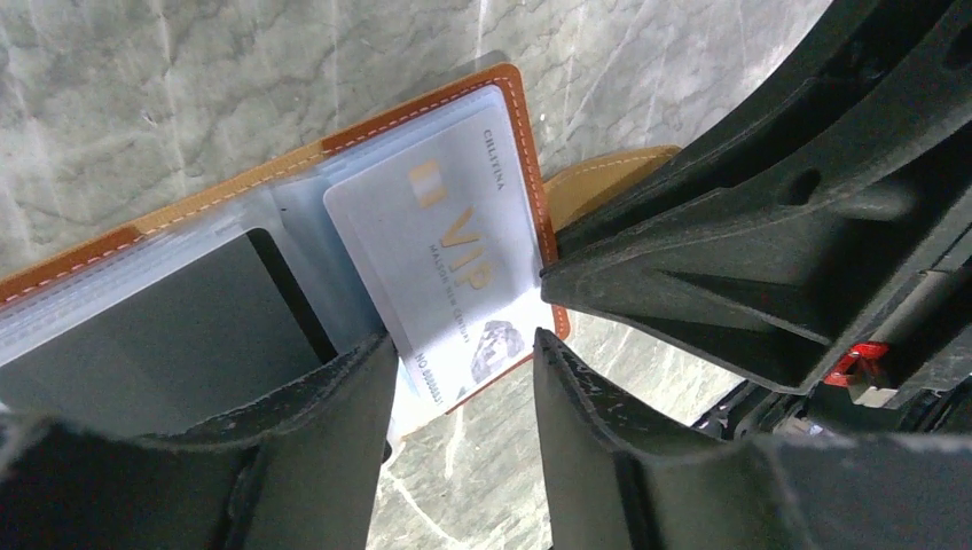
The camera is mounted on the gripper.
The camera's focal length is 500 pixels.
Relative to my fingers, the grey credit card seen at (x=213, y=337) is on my left.
